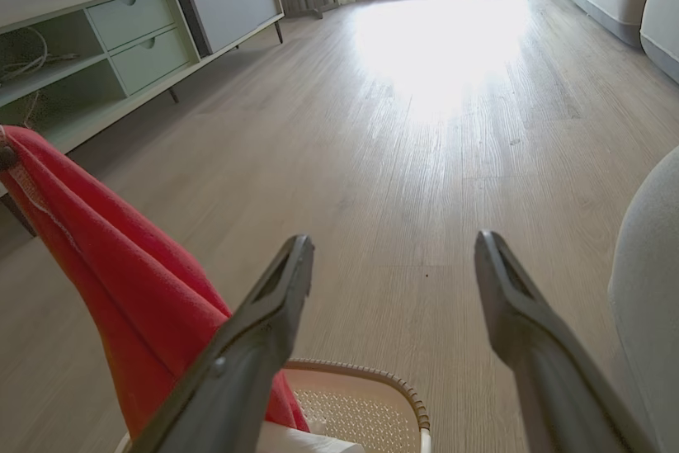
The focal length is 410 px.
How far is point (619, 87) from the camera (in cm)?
129.4
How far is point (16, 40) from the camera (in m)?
1.217
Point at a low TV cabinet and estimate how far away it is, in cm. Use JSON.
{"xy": [110, 40], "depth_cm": 132.6}
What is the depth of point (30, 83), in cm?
109.5
